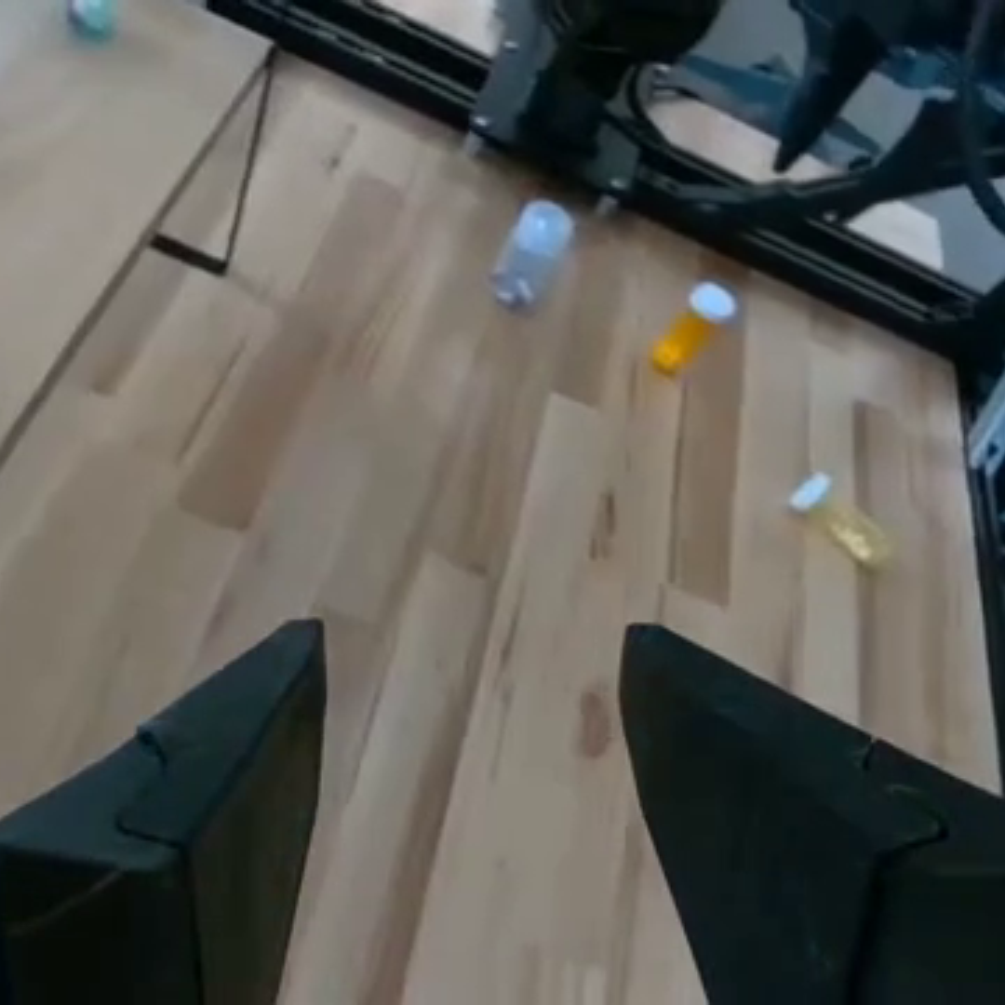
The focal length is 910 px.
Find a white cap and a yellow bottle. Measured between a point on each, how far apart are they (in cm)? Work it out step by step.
White cap: pixel (813, 489), depth ~ 56.8 cm
Yellow bottle: pixel (710, 311), depth ~ 55.6 cm
Difference in the image plane ~ 13.0 cm
Depth difference = 56.8 - 55.6 = 1.2 cm
Total distance = sqrt(difference in the image plane**2 + depth difference**2) = sqrt(13.0**2 + 1.2**2) = 13.1 cm
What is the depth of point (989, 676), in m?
0.554
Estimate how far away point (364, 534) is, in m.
0.467
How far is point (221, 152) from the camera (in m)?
0.572
